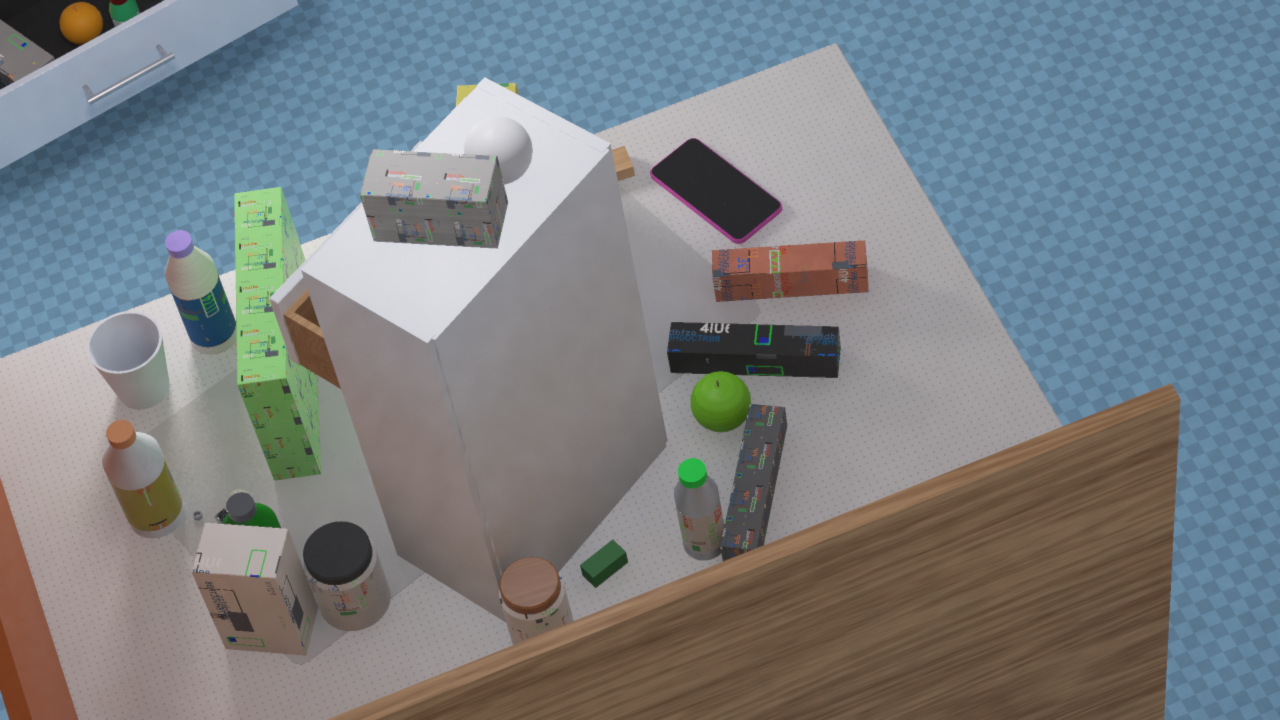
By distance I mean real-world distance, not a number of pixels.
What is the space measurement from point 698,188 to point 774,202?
0.093 metres

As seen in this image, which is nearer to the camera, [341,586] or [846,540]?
[846,540]

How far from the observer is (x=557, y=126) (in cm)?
302.8

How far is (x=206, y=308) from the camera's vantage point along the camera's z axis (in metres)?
3.506

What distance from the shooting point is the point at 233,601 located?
127.89 inches

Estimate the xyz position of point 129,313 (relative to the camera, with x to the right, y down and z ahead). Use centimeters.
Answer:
(-58.1, -5.3, 350.8)

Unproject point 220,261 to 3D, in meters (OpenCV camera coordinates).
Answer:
(-0.636, -0.149, 4.672)

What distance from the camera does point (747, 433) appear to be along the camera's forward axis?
3.381 m

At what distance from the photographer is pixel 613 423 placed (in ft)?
10.798

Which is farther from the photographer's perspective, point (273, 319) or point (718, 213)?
point (718, 213)

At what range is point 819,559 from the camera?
293.9cm

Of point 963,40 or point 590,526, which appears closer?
point 590,526

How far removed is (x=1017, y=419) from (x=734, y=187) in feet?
1.519

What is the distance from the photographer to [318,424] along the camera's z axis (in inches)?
137.43

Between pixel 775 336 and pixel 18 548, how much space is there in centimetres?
86.8

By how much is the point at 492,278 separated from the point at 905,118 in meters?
1.855

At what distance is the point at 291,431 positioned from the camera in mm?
3386
